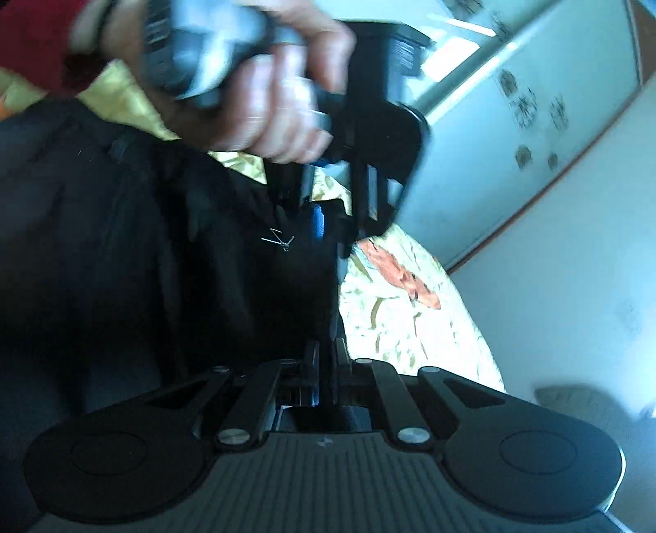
The camera's distance to pixel <473, 29> comes out to 25 in.
The z-distance from the camera to pixel <459, 264> is 61 in.
In this photo, of pixel <419, 101> and pixel <499, 398>, the one closer to the camera is pixel <499, 398>.
The straight-line distance between pixel <473, 29> and pixel <419, 101> is 13 in.
In the depth comparison of pixel <507, 299> and pixel <363, 470>, the closer one is pixel <363, 470>.
The depth of pixel <347, 443> is 2 in.
